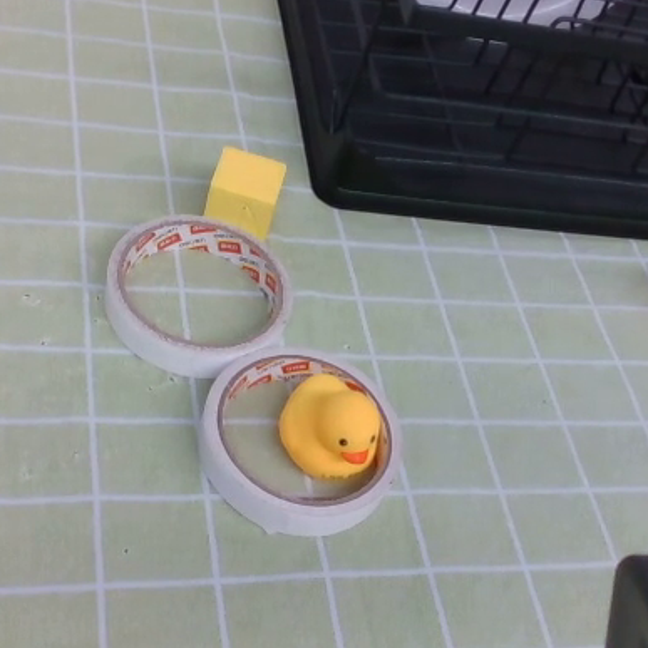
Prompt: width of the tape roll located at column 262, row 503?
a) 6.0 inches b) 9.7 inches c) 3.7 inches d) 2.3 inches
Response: c)

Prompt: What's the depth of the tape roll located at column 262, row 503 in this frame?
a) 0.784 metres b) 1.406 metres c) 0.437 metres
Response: c)

